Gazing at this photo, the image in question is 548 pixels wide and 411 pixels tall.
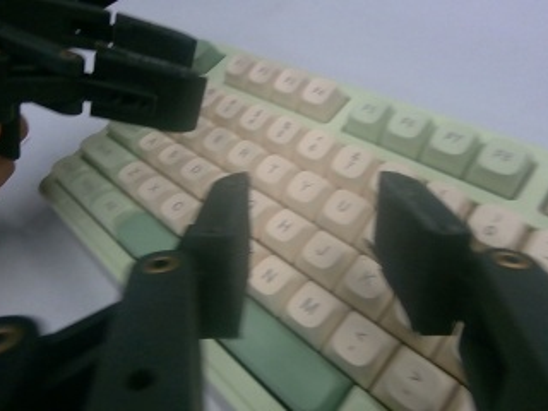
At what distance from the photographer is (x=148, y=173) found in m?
0.182

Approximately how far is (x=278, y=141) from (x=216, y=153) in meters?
0.031

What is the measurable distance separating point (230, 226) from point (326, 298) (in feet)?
0.197

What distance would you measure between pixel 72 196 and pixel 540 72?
0.263 metres

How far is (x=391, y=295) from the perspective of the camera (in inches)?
4.64

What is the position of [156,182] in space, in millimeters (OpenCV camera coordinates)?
(-55, -11, 176)

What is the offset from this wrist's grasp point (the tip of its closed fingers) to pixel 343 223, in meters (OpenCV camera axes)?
(0.013, 0.000, 0.026)

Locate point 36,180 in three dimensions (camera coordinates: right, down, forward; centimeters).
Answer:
(-15.5, -1.6, 24.7)

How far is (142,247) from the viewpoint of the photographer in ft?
0.518

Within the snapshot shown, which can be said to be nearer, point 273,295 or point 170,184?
point 273,295

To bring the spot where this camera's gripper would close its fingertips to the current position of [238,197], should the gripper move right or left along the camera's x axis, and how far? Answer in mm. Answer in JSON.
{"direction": "left", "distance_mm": 21}

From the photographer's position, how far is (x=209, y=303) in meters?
0.078

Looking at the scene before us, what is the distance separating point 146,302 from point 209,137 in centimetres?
13.2

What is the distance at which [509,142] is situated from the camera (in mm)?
131

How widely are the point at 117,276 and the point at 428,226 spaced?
0.133 meters

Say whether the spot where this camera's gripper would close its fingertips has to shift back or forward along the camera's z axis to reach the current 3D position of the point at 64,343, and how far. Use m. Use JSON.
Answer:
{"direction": "back", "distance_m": 0.049}

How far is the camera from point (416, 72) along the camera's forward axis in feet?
0.752

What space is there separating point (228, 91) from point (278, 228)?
103 mm

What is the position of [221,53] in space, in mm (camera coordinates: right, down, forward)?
(-32, -94, 231)

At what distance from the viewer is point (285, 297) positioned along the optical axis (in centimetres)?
12.6

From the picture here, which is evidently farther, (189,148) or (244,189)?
(189,148)

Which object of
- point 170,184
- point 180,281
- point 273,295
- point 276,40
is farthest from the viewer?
point 276,40

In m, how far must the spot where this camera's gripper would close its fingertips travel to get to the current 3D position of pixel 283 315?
0.035

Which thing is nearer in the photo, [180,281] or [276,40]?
[180,281]

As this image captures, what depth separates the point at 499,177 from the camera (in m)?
0.128

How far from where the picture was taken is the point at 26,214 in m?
0.228

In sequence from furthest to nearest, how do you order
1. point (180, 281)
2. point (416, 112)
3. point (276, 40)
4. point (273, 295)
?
point (276, 40) > point (416, 112) > point (273, 295) > point (180, 281)
